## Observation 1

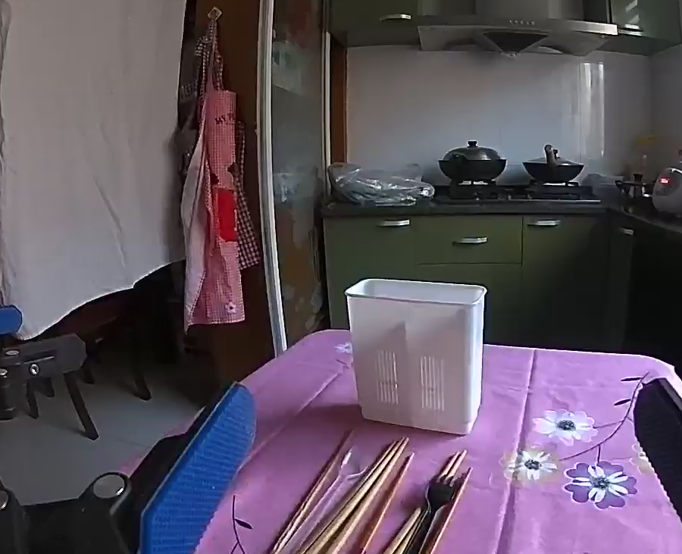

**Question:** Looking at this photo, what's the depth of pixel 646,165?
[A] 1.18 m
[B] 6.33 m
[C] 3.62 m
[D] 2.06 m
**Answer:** D

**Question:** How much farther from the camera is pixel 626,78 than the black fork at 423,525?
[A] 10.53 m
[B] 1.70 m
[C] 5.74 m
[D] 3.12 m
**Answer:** B

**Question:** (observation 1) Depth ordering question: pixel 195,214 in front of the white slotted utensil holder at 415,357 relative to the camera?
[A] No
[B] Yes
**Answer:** A

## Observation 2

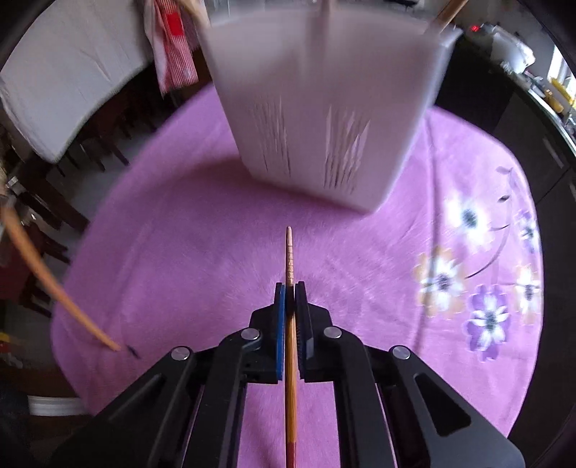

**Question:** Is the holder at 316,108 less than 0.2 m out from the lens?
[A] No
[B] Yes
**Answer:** B

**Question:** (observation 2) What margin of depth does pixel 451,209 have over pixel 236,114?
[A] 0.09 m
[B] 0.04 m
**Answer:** B

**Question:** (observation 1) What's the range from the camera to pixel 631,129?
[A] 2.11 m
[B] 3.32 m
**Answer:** A

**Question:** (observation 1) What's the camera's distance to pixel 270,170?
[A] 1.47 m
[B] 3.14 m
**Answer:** A

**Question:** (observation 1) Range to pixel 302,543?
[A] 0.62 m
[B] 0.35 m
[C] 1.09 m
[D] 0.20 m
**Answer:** B

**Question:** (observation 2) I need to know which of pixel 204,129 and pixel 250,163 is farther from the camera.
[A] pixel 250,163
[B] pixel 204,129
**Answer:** B

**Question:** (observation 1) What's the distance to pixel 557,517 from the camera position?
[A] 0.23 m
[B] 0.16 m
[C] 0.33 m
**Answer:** C

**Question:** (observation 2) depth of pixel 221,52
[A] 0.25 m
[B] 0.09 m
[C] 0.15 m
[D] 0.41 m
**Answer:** B

